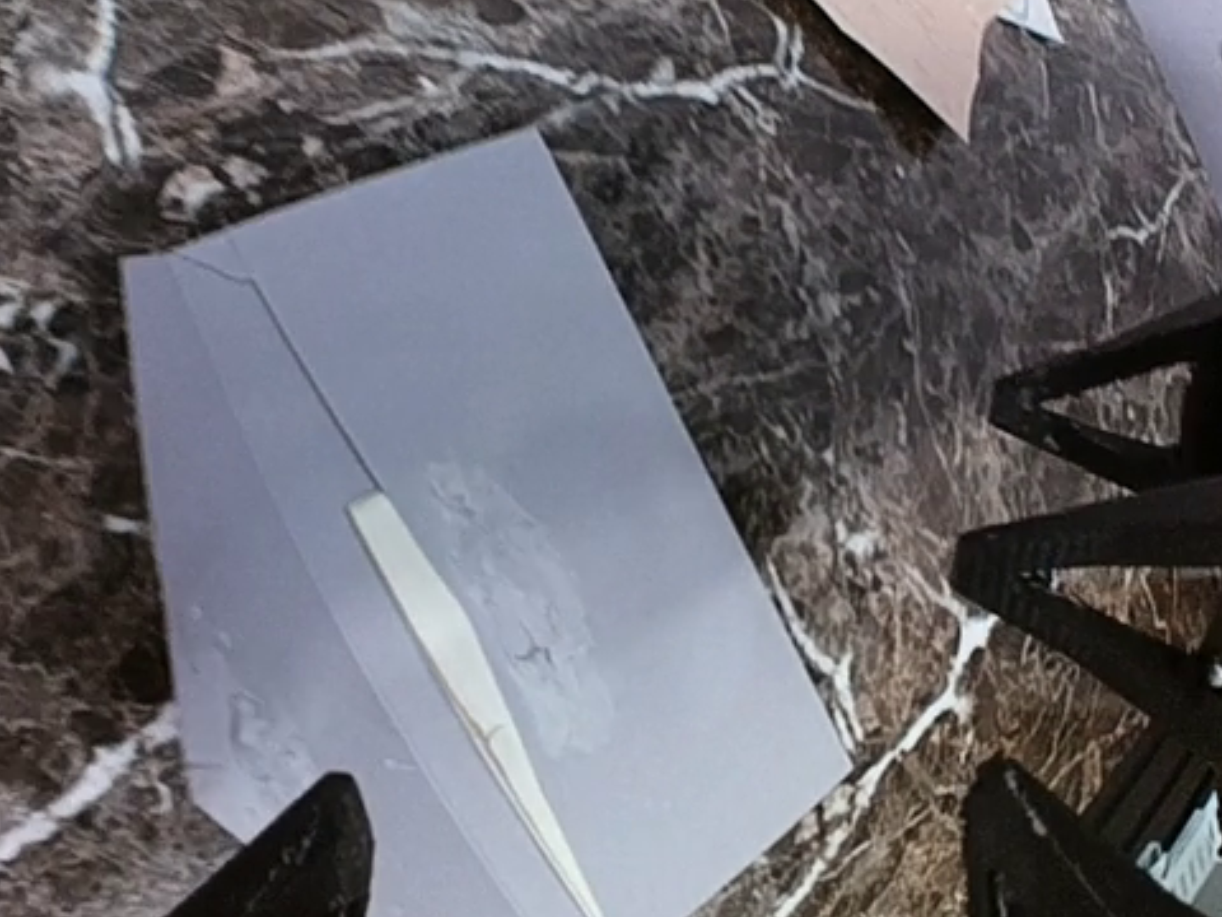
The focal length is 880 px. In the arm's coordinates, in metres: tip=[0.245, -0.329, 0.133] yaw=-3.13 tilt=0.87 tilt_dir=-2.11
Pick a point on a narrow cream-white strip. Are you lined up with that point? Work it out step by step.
Narrow cream-white strip: at (426, 599)
Going straight down, the gripper lands at: (401, 710)
Error right in the image ≈ 0.005 m
Error up in the image ≈ 0.027 m
Image right, in the arm's axes = (cos(yaw), sin(yaw)) = (cos(-3.13), sin(-3.13)) = (-1.000, -0.012)
Image up, in the arm's axes = (-sin(yaw), cos(yaw)) = (0.012, -1.000)
Move = error right × image right + error up × image up = 0.005 × (-1.000, -0.012) + 0.027 × (0.012, -1.000) = (-0.005, -0.027) m
Target = tip + move = (0.245, -0.329) + (-0.005, -0.027) = (0.240, -0.356) m
Length of the move = √((-0.005)² + (-0.027)²) = 0.027 m
Lined up (within 0.02 m)? 0.027 ≥ 0.02, so no
